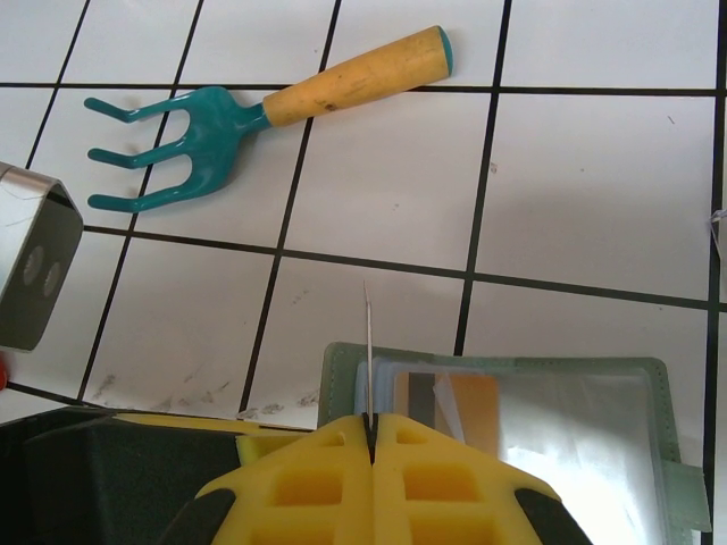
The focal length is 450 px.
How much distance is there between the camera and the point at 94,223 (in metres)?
0.276

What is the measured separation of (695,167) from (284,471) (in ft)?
0.722

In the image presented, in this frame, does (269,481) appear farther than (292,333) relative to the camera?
No

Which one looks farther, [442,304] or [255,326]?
[255,326]

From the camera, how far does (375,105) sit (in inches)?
9.68

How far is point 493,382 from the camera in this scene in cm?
19.7

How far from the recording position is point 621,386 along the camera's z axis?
0.605 ft

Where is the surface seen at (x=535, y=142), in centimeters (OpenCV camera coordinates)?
(8.5, -6.6, 21.9)

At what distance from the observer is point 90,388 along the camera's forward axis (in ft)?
0.813

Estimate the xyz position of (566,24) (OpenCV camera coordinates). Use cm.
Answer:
(10.5, -13.1, 23.0)

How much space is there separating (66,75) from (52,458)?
317 mm

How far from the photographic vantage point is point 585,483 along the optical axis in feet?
0.586

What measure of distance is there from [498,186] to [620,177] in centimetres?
5.5

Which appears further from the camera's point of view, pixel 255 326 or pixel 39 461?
pixel 255 326

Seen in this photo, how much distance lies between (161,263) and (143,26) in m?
0.178

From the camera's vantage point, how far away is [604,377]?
18.7cm

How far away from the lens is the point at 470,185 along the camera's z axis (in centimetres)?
22.2

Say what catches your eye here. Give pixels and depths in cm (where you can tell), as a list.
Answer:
- dark grey card (422, 400)
- card holder (591, 420): 18.4 cm
- teal hand fork (261, 114): 24.8 cm
- white tiled table (591, 216): 20.4 cm
